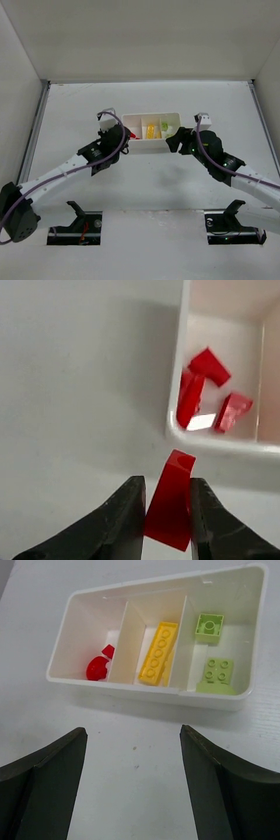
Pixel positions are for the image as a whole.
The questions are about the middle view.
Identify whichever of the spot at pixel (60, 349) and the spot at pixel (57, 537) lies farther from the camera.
The spot at pixel (60, 349)

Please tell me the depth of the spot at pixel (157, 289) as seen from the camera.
33.4 cm

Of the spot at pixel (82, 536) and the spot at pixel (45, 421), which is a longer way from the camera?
The spot at pixel (45, 421)

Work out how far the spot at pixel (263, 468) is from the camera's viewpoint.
31.3 cm

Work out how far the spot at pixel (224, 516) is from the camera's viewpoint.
9.8 cm

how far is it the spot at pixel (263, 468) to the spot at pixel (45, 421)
18.1 cm

